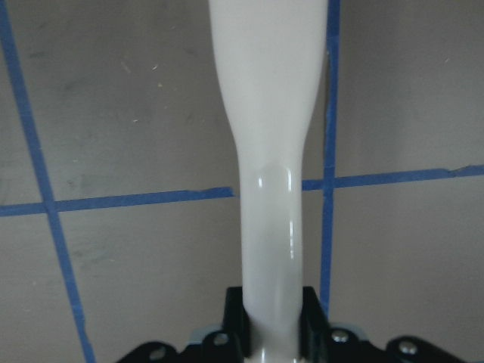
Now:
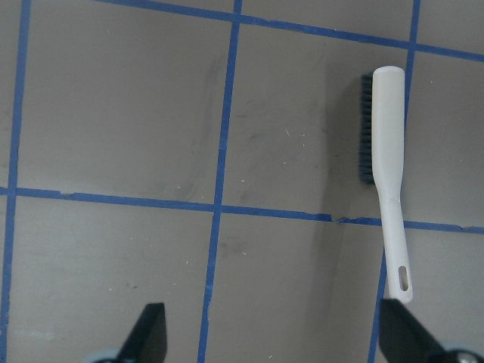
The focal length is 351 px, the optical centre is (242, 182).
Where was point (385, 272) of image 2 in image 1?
[329, 253]
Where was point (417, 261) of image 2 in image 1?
[378, 231]
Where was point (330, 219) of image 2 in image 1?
[231, 194]
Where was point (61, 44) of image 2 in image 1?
out of view
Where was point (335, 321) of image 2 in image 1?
hidden
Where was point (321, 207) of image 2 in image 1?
[212, 179]
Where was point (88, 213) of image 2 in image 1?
out of view
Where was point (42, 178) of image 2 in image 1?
out of view
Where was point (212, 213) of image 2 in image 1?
[45, 215]
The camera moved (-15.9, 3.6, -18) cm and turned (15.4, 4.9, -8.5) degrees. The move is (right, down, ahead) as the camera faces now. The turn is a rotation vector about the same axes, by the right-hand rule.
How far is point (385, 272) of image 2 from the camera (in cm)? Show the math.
Same point in image 1: (329, 253)
Lens distortion: small
Corrected for the turn = (329, 253) rotated by (-15.4, -4.9, 8.5) degrees = (285, 368)
Parallax in x = 285 - 385 = -100 px
Pixels from centre = 285 - 242 = 43 px
Depth = (focal length × move right - pixels from centre × move ahead) / parallax = (351 × (-15.9) - 43 × (-18)) / (-100) = (-5580.9 - (-774)) / (-100) = -4806.9 / (-100) = 48.1 cm
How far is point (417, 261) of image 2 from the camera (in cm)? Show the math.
Same point in image 1: (378, 231)
Lens distortion: small
Corrected for the turn = (378, 231) rotated by (-15.4, -4.9, 8.5) degrees = (338, 349)
Parallax in y = 349 - 261 = 88 px
Pixels from centre = 349 - 182 = 167 px
Depth = (focal length × move down - pixels from centre × move ahead) / parallax = (351 × 3.6 - 167 × (-18)) / 88 = (1263.6 - (-3006)) / 88 = 4269.6 / 88 = 48.5 cm
